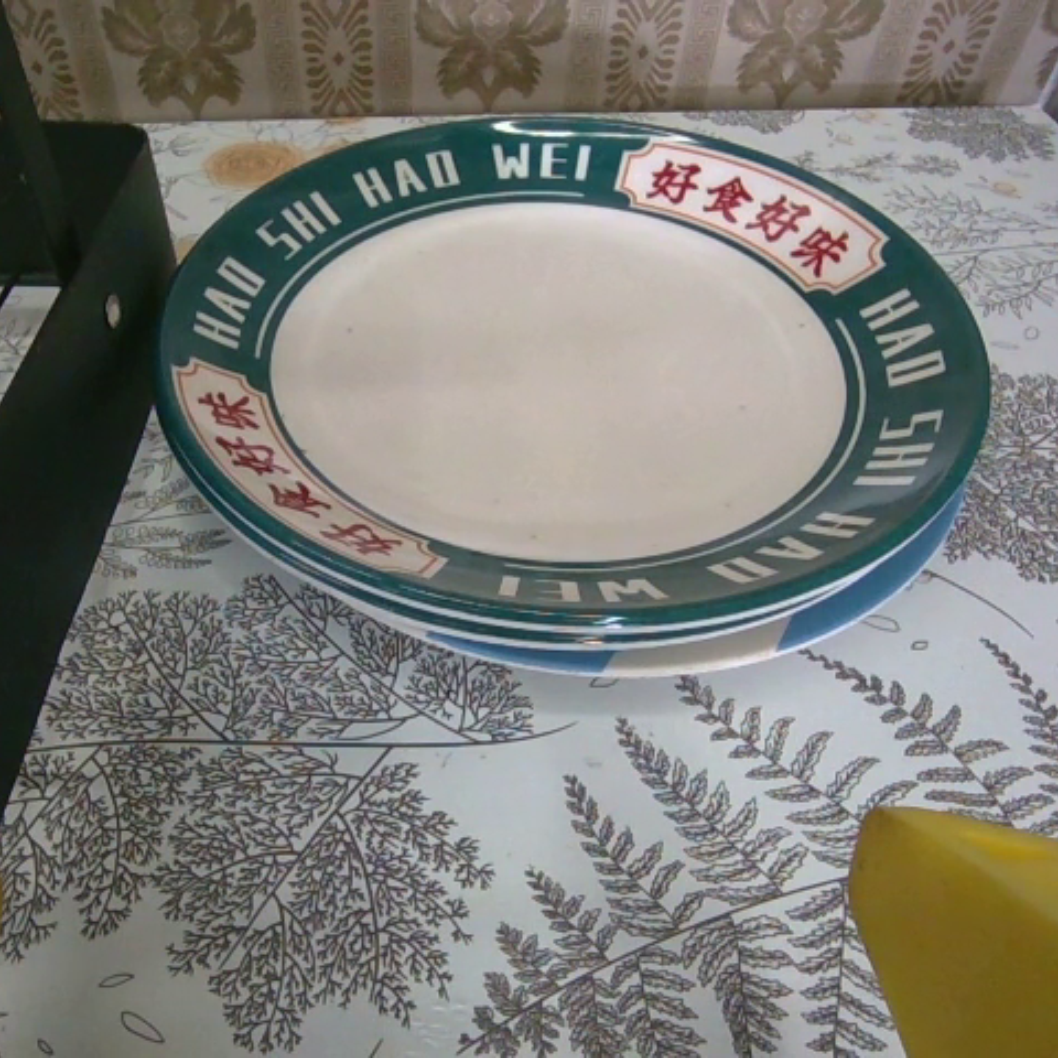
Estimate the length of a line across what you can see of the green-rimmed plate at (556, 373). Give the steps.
Physical size ~ 18.8 cm
Opposite edges: (159, 373), (986, 373)
Size in pixels = 986 - 159 = 827 px
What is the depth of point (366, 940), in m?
0.157
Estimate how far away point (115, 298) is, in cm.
20.1
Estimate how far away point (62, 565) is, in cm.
18.5
